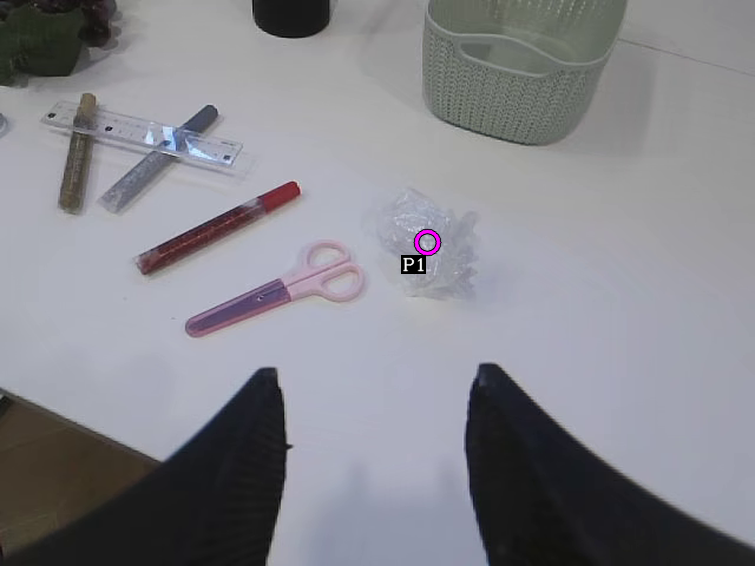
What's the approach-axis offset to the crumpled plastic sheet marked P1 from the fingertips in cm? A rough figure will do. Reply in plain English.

Something like 27 cm.

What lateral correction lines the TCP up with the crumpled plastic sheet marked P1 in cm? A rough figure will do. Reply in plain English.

My estimate is 4 cm to the right.

